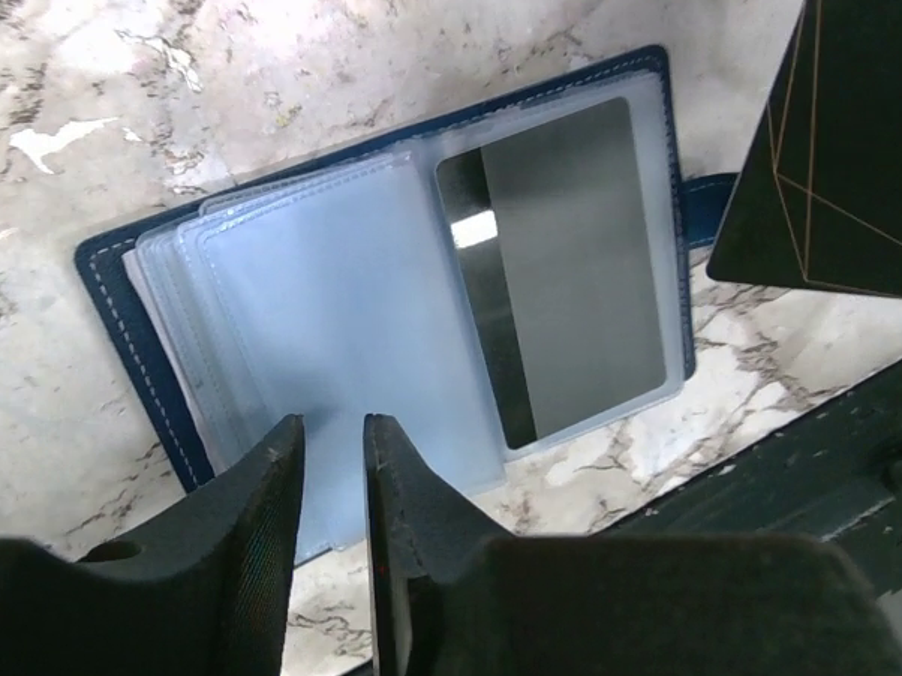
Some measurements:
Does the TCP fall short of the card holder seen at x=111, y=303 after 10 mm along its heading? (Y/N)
Y
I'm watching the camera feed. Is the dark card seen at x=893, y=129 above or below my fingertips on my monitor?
above
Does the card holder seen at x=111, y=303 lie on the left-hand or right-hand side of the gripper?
left
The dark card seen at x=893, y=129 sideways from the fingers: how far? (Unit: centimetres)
right by 8.4
